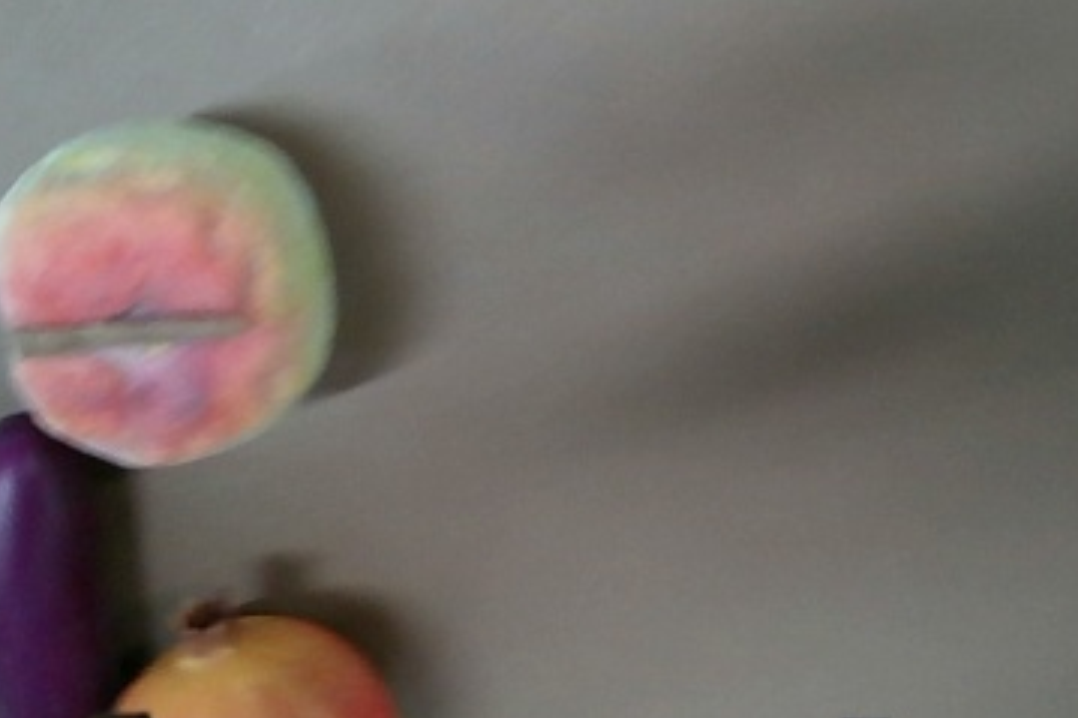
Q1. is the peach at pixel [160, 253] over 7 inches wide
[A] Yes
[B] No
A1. [B] No

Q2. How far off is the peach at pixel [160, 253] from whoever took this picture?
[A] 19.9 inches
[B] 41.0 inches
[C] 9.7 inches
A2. [C] 9.7 inches

